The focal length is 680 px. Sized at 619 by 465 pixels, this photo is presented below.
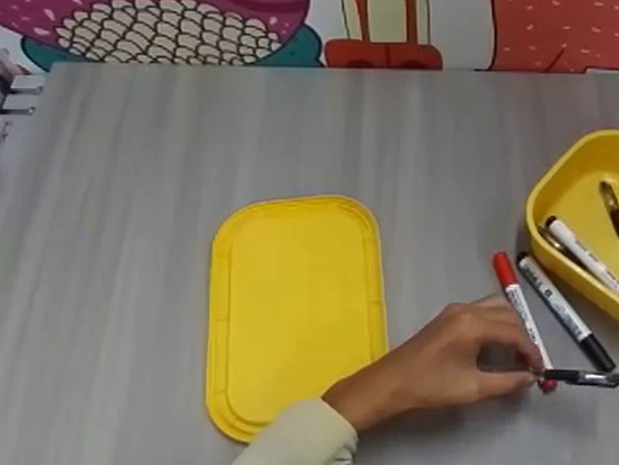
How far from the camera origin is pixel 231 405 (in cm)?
65.4

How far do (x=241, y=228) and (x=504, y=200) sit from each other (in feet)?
0.91

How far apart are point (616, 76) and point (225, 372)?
0.55 m

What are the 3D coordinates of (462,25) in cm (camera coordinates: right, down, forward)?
(16.7, -22.8, 73.8)

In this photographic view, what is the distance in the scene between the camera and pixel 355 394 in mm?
539

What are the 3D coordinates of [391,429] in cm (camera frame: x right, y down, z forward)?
(7.4, 18.0, 62.1)

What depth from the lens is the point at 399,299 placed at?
0.67m

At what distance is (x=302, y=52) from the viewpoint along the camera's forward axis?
0.82 meters

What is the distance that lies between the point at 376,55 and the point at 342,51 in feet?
0.13

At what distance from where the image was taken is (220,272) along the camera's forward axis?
28.38 inches

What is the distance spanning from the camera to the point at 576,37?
28.43 inches

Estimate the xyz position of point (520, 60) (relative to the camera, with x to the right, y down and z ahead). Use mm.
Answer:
(244, -201, 767)

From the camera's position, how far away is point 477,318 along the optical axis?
1.737 feet

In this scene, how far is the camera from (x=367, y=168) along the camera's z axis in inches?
29.75

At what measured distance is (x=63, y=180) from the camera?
818 millimetres
